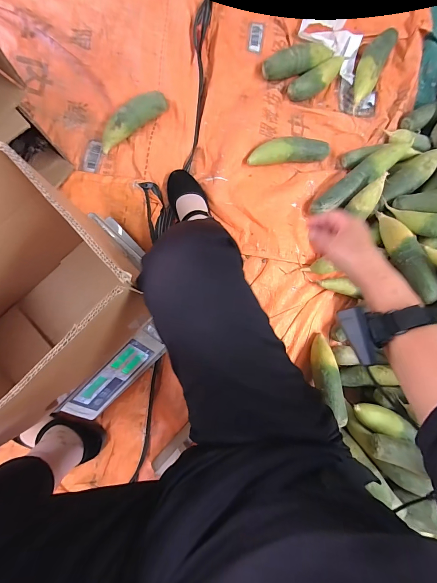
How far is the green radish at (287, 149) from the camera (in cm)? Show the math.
Edge pixels: (249, 153), (329, 148)
Actual size ≈ 20.6 cm
Apparent size = √((329 − 249)² + (153 − 148)²) = 80 px
Focal length ≈ 280 px
Distance from the camera = focal length × actual size ÷ apparent size = 280 × 20.6 ÷ 80 = 72.1 cm
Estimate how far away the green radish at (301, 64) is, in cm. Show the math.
Edge pixels: (262, 76), (332, 50)
Actual size ≈ 19.1 cm
Apparent size = √((332 − 262)² + (76 − 50)²) = 75 px
Distance from the camera = focal length × actual size ÷ apparent size = 280 × 19.1 ÷ 75 = 71.3 cm
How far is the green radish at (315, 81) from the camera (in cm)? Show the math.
Edge pixels: (286, 94), (344, 60)
Actual size ≈ 17.3 cm
Apparent size = √((344 − 286)² + (94 − 60)²) = 67 px
Distance from the camera = focal length × actual size ÷ apparent size = 280 × 17.3 ÷ 67 = 72.3 cm
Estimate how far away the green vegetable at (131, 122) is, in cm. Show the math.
Edge pixels: (101, 141), (165, 96)
Actual size ≈ 18.2 cm
Apparent size = √((165 − 101)² + (141 − 96)²) = 78 px
Distance from the camera = focal length × actual size ÷ apparent size = 280 × 18.2 ÷ 78 = 65.3 cm
